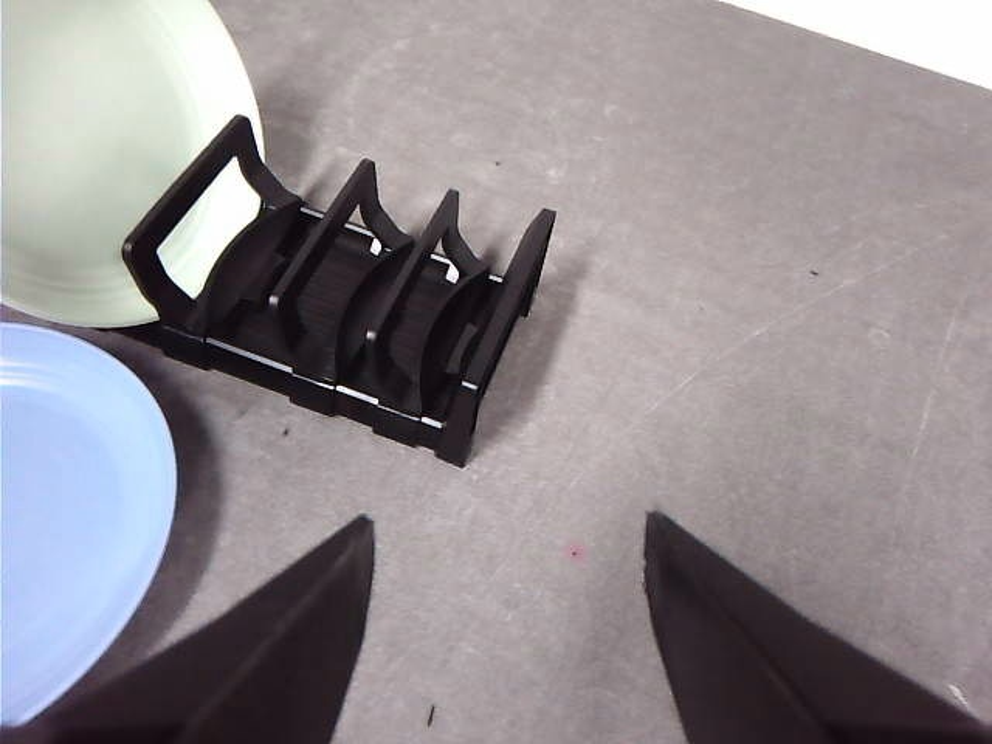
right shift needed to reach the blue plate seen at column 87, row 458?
nope
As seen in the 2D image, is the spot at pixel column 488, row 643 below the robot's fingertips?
Yep.
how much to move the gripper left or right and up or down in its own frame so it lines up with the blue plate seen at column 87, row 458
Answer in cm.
Move 19.8 centimeters to the left and 8.6 centimeters down.
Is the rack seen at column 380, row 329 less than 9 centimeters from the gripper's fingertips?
nope
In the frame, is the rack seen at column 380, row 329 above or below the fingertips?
In the frame, the rack seen at column 380, row 329 is above the fingertips.
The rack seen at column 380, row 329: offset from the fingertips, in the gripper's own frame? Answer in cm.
In the end effector's own frame, reaching the rack seen at column 380, row 329 takes a move of 5.7 centimeters to the left, 2.3 centimeters down and 19.2 centimeters forward.
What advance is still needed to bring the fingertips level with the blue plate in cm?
Close to 18.9 centimeters.
